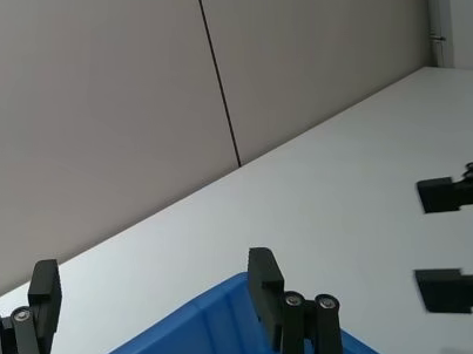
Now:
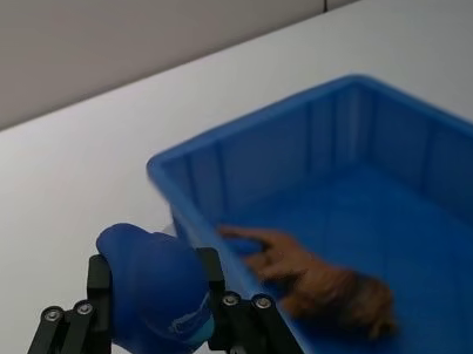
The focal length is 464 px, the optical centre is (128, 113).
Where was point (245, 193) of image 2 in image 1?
out of view
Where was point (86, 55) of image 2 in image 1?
[7, 249]
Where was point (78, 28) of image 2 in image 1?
out of view
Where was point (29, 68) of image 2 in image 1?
out of view
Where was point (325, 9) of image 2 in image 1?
[239, 165]
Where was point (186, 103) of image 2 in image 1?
[107, 292]
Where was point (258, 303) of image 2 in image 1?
on the gripper
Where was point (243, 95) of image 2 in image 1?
[161, 277]
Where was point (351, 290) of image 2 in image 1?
out of view
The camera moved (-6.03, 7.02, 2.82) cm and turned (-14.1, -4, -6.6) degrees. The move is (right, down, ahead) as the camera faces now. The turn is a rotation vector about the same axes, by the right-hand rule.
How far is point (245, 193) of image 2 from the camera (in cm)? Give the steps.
Same point in image 1: out of view, so can't triangulate
Depth ≈ 31.7 cm
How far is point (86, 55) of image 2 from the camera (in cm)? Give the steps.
Same point in image 1: (7, 249)
Lens distortion: small
Without the rotation = (7, 249) rotated by (14.1, 4, 6.6) degrees = (37, 118)
Shift in y = 118 − 55 = 63 px
Pixels from centre = 118 − 113 = 5 px
Depth = (focal length × move down − pixels from centre × move ahead) ÷ shift = (464 × 7.02 − 5 × 2.82) ÷ 63 = (3257.28 − 14.1) ÷ 63 = 3243.18 ÷ 63 = 51.5 cm
